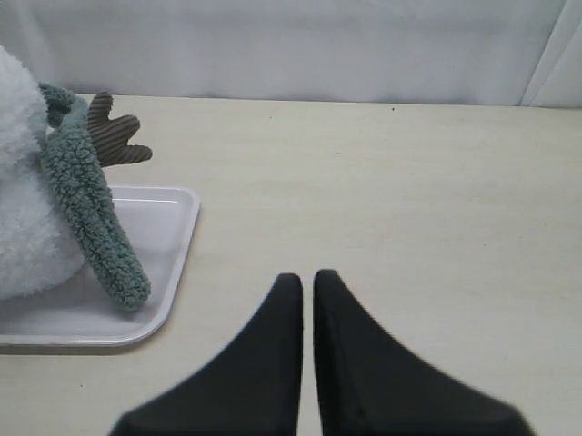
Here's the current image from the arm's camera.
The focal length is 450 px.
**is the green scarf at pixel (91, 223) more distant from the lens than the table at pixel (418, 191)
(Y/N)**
N

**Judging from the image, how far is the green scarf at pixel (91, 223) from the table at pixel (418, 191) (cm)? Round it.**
The real-world distance between the green scarf at pixel (91, 223) and the table at pixel (418, 191) is approximately 35 centimeters.

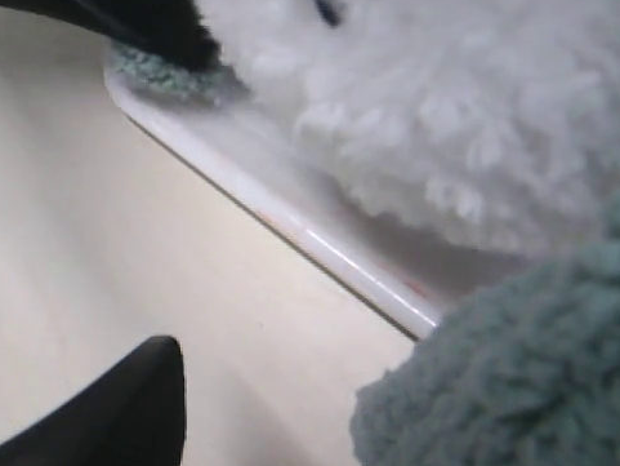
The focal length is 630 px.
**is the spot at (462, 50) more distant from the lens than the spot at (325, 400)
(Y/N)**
N

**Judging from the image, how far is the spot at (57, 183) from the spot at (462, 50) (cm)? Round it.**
The real-world distance between the spot at (57, 183) and the spot at (462, 50) is approximately 16 centimeters.

